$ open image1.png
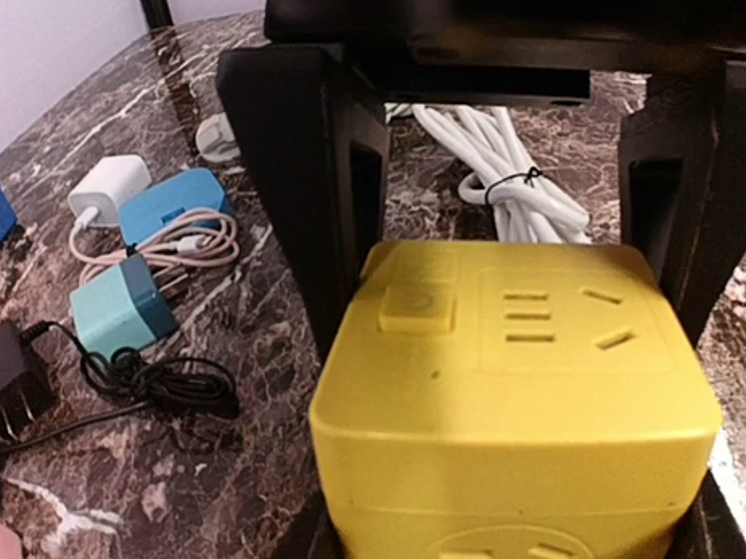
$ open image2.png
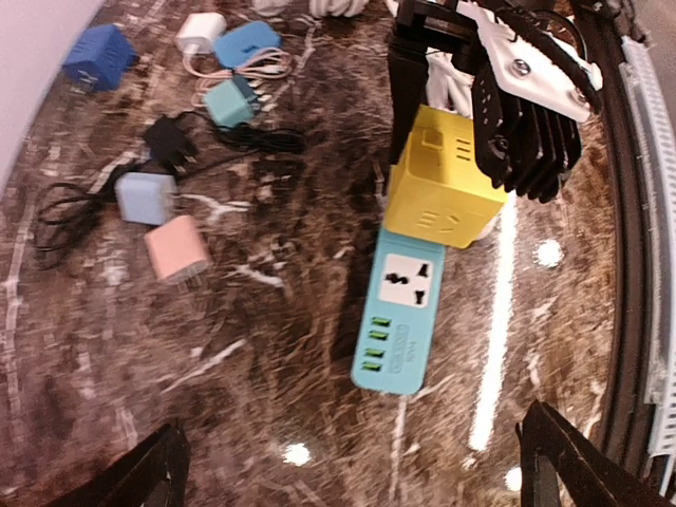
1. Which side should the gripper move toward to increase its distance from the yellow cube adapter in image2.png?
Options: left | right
left
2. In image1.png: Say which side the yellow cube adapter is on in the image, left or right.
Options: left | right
right
